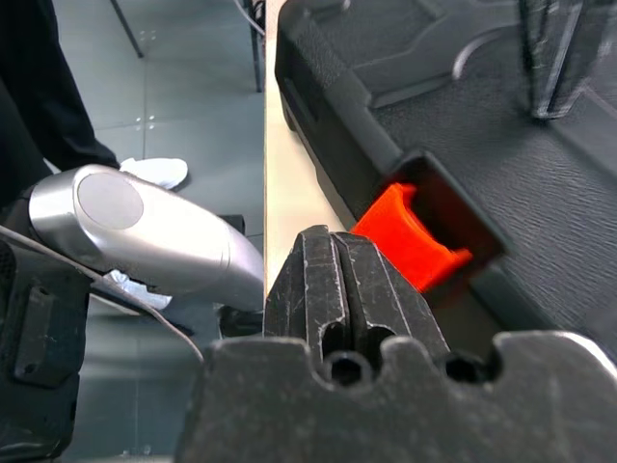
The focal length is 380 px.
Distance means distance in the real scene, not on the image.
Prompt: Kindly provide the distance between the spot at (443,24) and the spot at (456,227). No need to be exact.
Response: Around 0.08 m.

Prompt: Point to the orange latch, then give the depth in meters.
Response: (410,242), 0.11 m

